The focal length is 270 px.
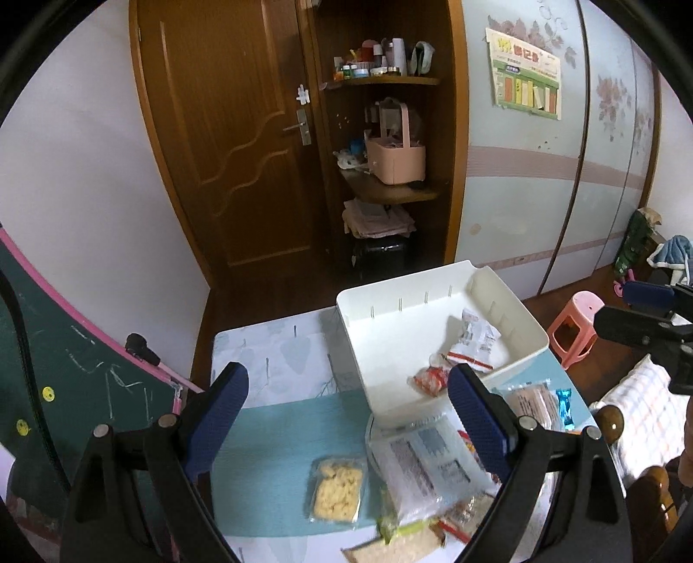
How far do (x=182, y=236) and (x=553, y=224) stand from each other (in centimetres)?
200.1

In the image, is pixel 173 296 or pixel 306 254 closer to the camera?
pixel 173 296

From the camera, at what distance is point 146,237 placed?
941 millimetres

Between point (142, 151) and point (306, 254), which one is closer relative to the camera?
point (142, 151)

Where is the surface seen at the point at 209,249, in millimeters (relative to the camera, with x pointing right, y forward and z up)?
(-822, 1455, 265)

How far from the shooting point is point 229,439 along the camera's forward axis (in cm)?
36.7

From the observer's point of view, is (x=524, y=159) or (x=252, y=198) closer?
(x=524, y=159)

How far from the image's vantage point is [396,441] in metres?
0.32

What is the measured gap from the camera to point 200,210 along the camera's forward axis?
1.28 metres

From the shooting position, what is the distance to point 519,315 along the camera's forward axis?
15.89 inches

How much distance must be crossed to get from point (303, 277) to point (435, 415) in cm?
142.7

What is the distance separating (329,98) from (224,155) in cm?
59.3

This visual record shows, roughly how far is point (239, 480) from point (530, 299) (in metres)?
1.69

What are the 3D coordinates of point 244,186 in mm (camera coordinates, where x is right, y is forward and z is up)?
(-533, 1256, 567)

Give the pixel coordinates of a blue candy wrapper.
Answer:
[564,407]

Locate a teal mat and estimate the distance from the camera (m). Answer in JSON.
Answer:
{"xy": [277, 438], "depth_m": 0.369}

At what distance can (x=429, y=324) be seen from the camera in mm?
505

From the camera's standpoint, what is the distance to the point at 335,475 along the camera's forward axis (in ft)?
0.97

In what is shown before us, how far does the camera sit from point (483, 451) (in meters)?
0.07
